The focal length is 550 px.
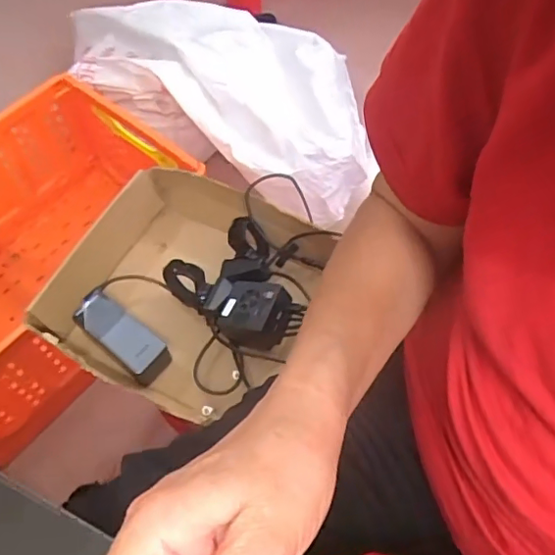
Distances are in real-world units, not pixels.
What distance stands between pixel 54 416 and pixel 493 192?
0.980m

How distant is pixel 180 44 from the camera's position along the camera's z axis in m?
1.216

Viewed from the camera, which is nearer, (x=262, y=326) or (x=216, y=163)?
(x=262, y=326)

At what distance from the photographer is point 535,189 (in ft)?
0.780

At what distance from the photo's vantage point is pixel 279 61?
1183 millimetres

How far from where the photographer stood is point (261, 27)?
4.113ft

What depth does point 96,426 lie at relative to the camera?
107.3 cm

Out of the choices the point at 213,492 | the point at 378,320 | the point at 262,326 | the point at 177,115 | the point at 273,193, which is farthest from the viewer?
the point at 177,115

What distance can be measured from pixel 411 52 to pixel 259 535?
0.238m

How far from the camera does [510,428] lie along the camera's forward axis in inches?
12.31

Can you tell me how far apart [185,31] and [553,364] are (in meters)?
1.164

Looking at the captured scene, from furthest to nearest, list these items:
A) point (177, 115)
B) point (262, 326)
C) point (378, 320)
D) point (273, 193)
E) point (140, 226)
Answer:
1. point (177, 115)
2. point (273, 193)
3. point (140, 226)
4. point (262, 326)
5. point (378, 320)

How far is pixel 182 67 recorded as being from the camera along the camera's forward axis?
1.149 meters

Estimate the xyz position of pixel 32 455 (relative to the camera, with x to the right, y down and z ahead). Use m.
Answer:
(-0.445, 0.323, 1.003)

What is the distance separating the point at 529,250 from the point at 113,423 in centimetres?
98.9

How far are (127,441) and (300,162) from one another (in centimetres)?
65.3

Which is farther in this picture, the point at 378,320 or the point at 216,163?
the point at 216,163

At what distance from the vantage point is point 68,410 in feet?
3.435

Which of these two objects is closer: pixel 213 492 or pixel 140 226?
pixel 213 492

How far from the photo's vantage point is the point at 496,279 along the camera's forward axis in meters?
0.276

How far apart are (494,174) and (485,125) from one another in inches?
1.24

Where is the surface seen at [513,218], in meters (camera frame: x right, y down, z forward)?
(0.108, -0.027, 0.252)

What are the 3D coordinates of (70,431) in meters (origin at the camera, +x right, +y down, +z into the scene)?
(-0.393, 0.293, 1.047)
